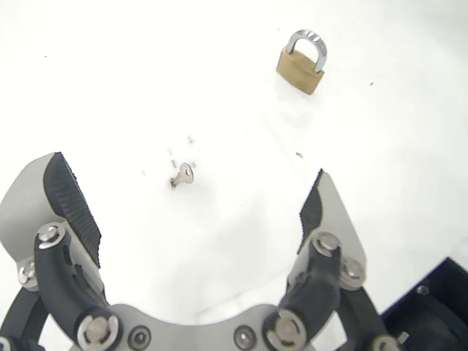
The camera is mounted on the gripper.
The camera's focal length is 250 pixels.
- To slide the brass padlock toward the small silver key near (185,175), which way should I push it, right or left, from the camera's view?
A: right B: left
- B
- If the brass padlock slides right in the image, does the sideways gap between it and the small silver key near (185,175) get smaller?
A: yes B: no
- B
